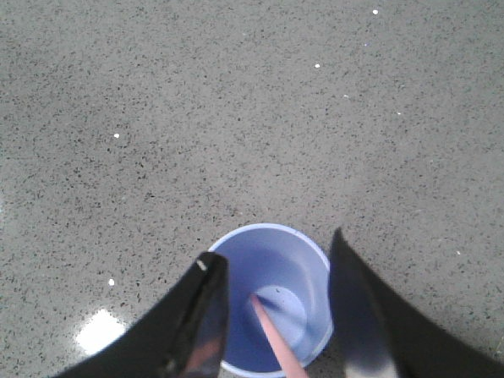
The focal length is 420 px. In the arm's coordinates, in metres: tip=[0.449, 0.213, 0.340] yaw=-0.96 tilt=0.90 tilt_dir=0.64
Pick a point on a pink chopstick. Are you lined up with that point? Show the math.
Pink chopstick: pixel (290, 358)
Spot straight below the gripper: (286, 330)
Error right in the image ≈ 0.002 m
Error up in the image ≈ -0.015 m
Image right, in the arm's axes = (cos(yaw), sin(yaw)) = (cos(-0.96), sin(-0.96)) = (0.574, -0.819)
Image up, in the arm's axes = (-sin(yaw), cos(yaw)) = (0.819, 0.574)
Move = error right × image right + error up × image up = 0.002 × (0.574, -0.819) + (-0.015) × (0.819, 0.574) = (-0.011, -0.010) m
Goal = tip + move = (0.449, 0.213) + (-0.011, -0.010) = (0.438, 0.203) m
Length of the move = √((-0.011)² + (-0.010)²) = 0.015 m
Lined up (within 0.02 m)? 0.015 < 0.02, so yes
